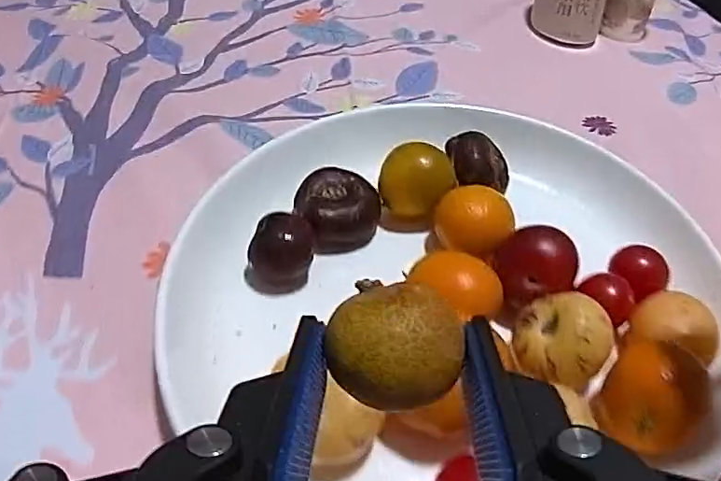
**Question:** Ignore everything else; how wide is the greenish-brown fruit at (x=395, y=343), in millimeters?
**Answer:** 28 millimeters.

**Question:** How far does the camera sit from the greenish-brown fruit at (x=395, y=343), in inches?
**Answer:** 4.2 inches.

